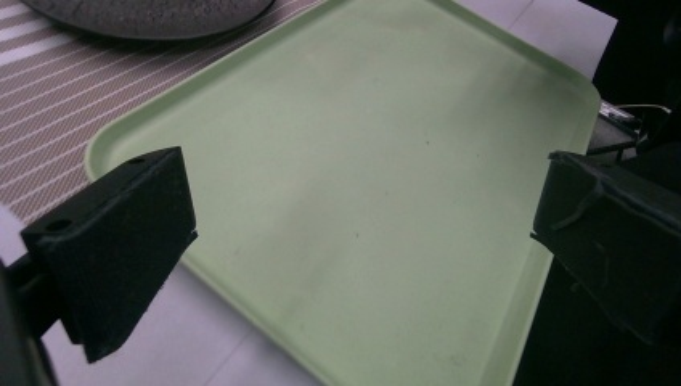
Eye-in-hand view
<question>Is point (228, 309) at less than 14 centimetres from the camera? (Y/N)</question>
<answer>N</answer>
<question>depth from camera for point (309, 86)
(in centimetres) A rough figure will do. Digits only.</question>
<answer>28</answer>
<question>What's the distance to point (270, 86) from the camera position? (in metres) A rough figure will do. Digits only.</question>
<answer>0.27</answer>
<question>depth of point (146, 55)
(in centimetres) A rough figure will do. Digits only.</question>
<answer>26</answer>
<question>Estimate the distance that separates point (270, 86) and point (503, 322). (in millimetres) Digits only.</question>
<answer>226</answer>
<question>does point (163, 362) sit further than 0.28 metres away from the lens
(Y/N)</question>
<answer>N</answer>
